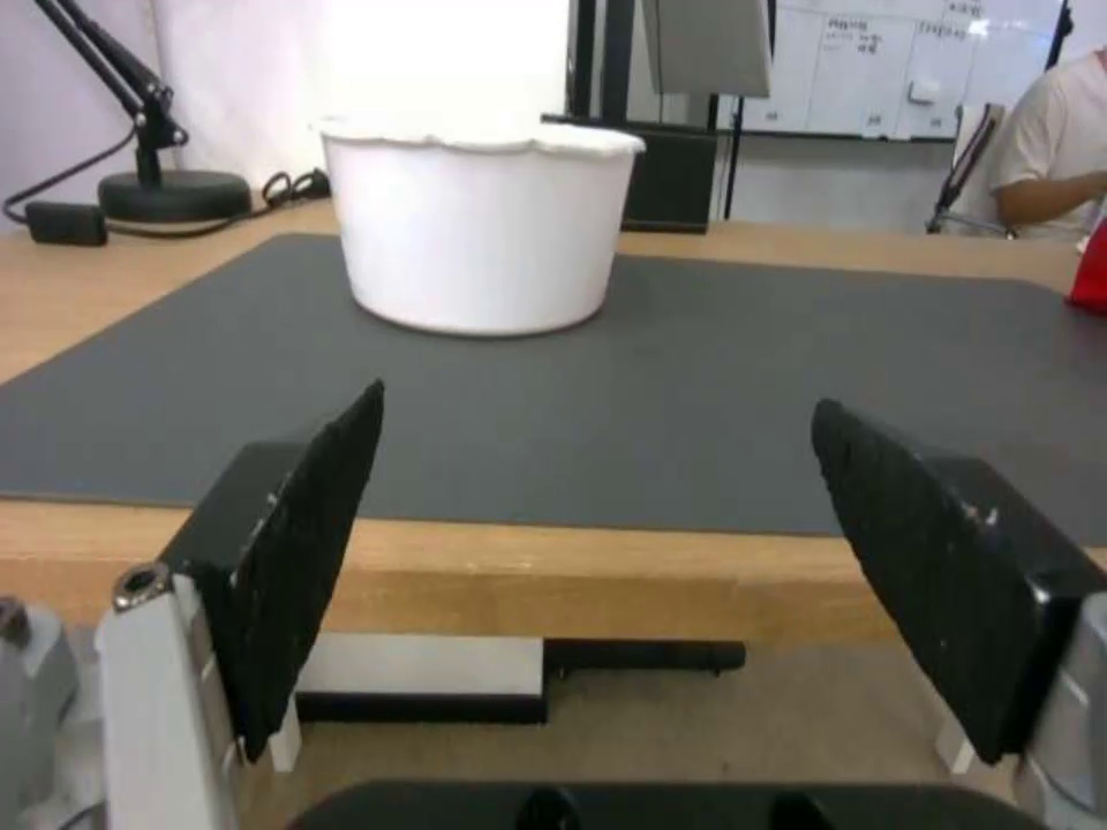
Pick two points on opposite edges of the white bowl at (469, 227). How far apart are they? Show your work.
Real span ≈ 18.6 cm
Edge pixels: (339, 223), (617, 233)
Span in pixels = √((617 − 339)² + (233 − 223)²) = 278 px
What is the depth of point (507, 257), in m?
0.35
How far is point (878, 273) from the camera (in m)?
0.58
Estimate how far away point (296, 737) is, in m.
1.08
